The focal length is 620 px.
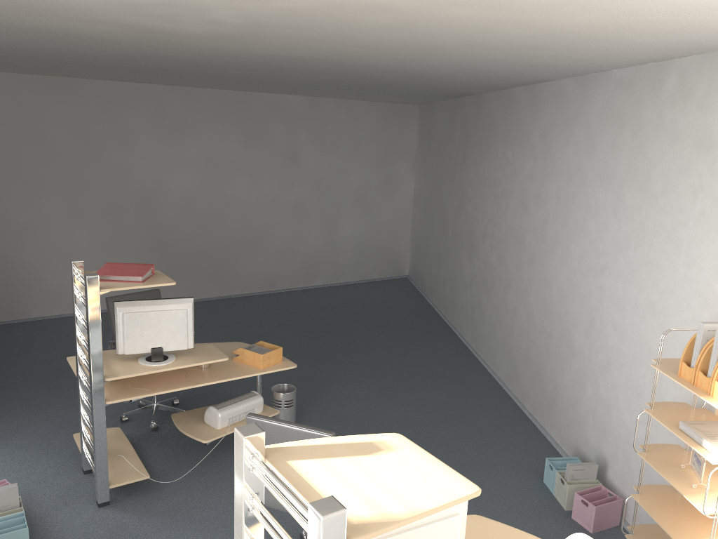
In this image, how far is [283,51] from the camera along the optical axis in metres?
4.17

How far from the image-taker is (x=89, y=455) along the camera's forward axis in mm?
4432

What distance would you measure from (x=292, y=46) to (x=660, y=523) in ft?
11.1

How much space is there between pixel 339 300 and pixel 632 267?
18.8 feet

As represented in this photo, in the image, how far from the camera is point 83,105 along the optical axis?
25.2ft

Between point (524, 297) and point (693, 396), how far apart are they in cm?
247

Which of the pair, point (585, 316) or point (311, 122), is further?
point (311, 122)

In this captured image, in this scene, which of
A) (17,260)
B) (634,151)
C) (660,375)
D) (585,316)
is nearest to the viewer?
(660,375)

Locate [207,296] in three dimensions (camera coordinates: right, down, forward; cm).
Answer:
(-223, 40, 911)

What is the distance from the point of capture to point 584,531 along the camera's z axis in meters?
4.07

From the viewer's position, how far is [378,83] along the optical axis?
648 cm

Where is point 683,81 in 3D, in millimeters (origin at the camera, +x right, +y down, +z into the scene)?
(1895, -1096, 3634)

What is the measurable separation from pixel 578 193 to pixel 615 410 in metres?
1.68

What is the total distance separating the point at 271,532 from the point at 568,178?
4.06 meters

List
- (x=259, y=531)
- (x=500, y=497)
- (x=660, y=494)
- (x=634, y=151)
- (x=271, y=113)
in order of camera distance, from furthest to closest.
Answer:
(x=271, y=113) > (x=500, y=497) > (x=634, y=151) > (x=660, y=494) > (x=259, y=531)

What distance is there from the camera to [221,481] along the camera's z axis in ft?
14.6

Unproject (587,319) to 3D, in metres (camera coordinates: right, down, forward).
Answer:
(1.73, 0.38, 4.71)

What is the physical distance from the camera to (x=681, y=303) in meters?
3.62

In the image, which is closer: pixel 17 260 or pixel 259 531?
pixel 259 531

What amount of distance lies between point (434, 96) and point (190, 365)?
17.4 ft

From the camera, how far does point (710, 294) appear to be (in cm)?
338

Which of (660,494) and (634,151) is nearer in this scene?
(660,494)

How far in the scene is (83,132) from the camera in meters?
7.76
